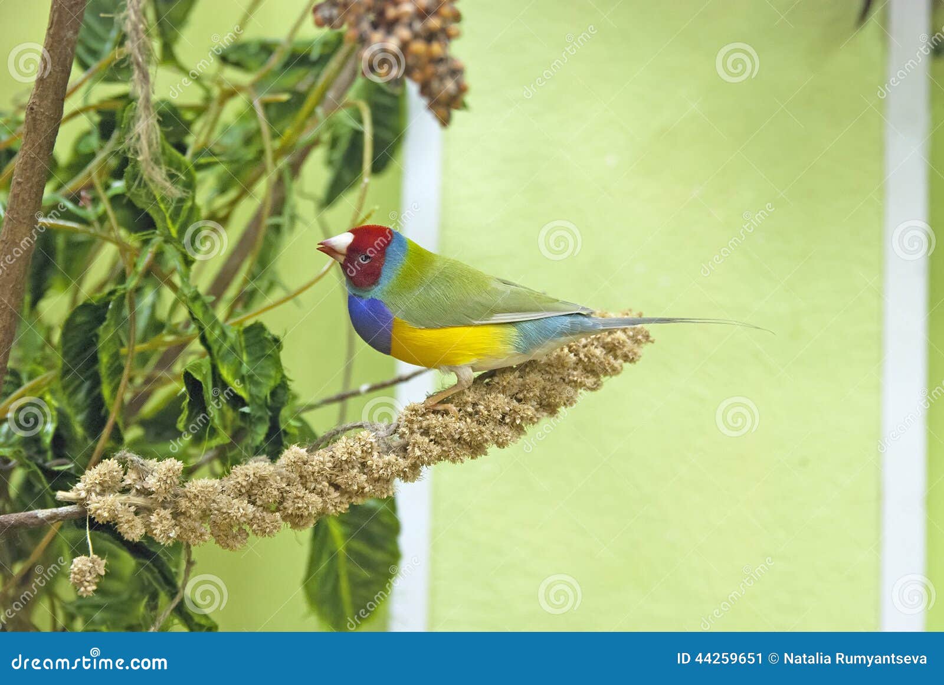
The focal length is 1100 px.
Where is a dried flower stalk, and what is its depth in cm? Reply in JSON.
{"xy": [347, 461], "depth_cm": 33.5}
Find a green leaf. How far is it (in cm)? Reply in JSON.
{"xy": [243, 365], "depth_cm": 38.0}
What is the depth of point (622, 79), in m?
0.516
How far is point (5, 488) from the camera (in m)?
0.420
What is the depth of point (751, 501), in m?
0.508
